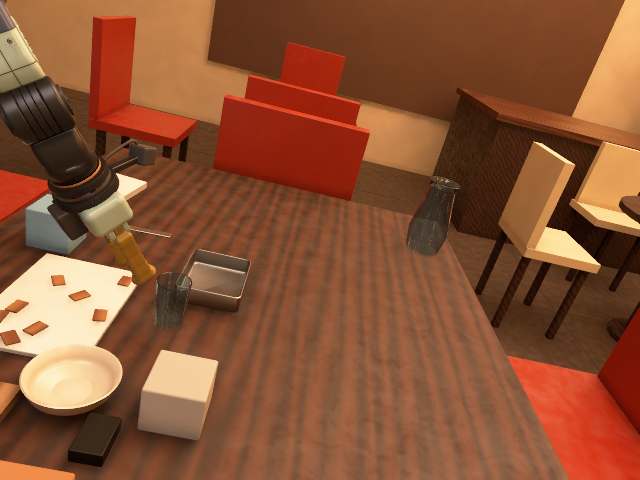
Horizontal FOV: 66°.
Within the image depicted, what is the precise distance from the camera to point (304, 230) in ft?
4.31

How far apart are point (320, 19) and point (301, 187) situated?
3.50 meters

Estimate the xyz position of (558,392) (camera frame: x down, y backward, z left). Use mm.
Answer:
(437, -1423, -684)

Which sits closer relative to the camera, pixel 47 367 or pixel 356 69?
pixel 47 367

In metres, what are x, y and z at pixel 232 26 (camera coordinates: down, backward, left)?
(-1.988, -4.624, 0.815)

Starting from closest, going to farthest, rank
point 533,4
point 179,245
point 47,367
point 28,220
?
point 47,367 → point 28,220 → point 179,245 → point 533,4

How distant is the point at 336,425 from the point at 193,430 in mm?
209

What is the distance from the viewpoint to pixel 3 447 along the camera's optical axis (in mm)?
572

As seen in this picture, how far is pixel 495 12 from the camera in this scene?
14.886 feet

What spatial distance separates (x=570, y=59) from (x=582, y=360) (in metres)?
3.28

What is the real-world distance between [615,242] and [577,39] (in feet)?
6.57

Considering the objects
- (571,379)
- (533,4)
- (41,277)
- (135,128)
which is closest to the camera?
(41,277)

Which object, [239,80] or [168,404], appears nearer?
[168,404]

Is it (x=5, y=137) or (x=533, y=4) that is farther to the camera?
(x=533, y=4)

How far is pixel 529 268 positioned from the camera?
11.839 feet

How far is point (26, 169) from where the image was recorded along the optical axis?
3.06 metres

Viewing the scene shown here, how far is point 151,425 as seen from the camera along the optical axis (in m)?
0.63

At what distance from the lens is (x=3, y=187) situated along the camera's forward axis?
1.72 meters

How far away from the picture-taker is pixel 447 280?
1251mm

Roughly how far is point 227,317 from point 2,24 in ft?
1.88

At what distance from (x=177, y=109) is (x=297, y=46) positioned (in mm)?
1731

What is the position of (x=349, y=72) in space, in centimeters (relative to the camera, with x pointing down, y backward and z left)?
(-161.3, -478.0, -28.4)

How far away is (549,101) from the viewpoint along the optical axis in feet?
15.96
